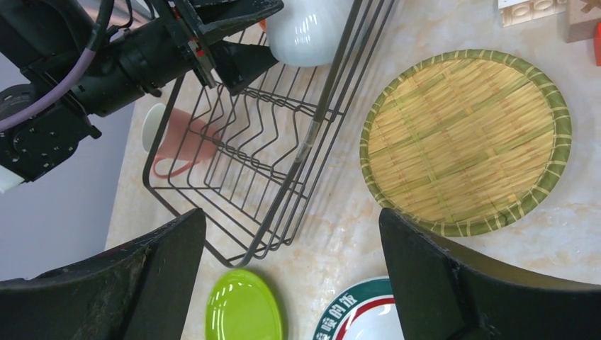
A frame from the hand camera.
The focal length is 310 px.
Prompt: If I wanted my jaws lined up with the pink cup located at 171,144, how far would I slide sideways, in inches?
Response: Looks like 7.4 inches to the left.

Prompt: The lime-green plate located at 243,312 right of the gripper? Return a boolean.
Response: False

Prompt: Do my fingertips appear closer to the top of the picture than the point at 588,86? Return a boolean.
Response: False.

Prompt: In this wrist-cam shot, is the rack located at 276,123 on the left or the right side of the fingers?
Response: I'm going with left.

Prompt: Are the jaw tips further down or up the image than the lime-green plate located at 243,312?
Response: In the image, the jaw tips appear further up.

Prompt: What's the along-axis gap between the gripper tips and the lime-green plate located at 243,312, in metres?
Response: Something like 0.045 metres.

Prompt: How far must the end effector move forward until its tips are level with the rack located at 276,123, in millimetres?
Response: Roughly 272 millimetres.

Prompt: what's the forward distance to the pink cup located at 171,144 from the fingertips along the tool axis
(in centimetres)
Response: Roughly 24.7 centimetres.

